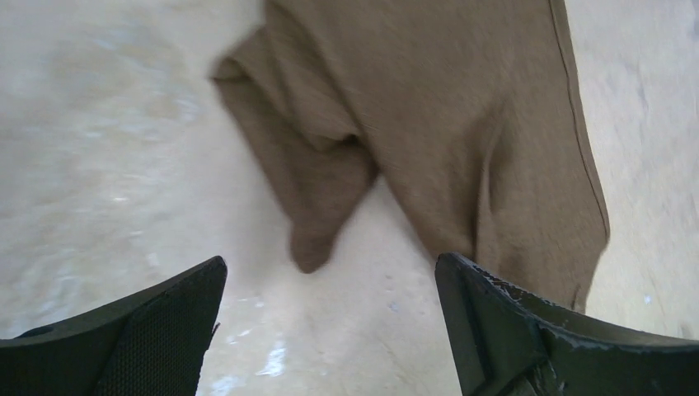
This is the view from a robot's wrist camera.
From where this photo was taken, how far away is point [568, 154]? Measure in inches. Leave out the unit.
10.6
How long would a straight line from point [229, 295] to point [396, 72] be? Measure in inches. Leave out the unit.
7.0
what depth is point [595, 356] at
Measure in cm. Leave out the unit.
6.0
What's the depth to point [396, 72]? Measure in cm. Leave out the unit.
21.6
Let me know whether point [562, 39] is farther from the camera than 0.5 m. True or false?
False.
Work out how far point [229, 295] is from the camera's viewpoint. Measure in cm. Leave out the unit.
22.9
